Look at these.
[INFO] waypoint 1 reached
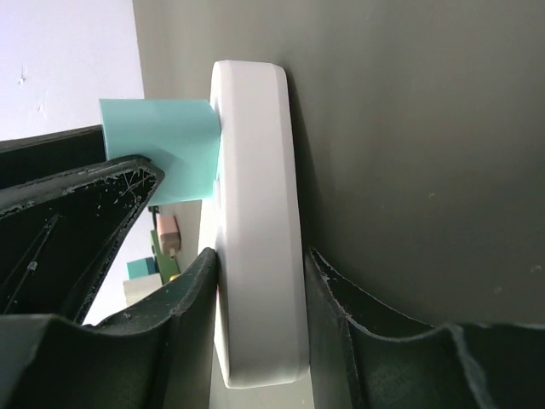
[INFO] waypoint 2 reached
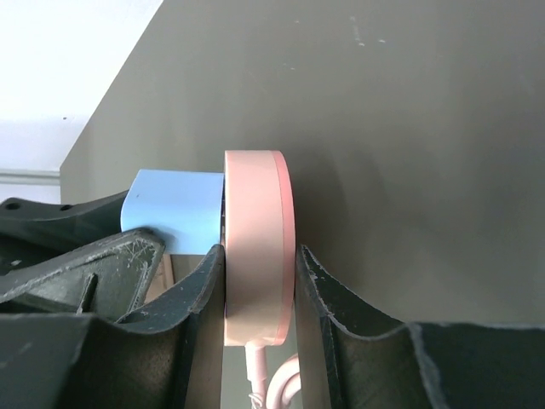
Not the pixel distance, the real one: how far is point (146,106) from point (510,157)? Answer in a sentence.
The distance is about 38.1 cm.

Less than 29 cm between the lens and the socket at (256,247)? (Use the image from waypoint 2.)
yes

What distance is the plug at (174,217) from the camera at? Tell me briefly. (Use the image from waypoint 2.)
Roughly 14.7 cm.

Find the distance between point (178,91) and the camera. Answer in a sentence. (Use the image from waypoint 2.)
I'd estimate 33.5 cm.

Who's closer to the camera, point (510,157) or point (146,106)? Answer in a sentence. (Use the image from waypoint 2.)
Point (510,157) is nearer.

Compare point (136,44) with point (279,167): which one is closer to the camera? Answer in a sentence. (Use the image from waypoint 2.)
The closer one is point (279,167).

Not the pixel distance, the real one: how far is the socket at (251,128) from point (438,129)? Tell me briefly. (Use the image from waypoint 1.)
Just about 7.1 cm.

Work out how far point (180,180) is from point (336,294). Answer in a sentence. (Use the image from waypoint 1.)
I'd say 8.4 cm.

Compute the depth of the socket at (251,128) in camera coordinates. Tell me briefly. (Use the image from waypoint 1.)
Around 13.5 cm.

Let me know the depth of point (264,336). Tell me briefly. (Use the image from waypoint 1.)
Close to 11.8 cm.

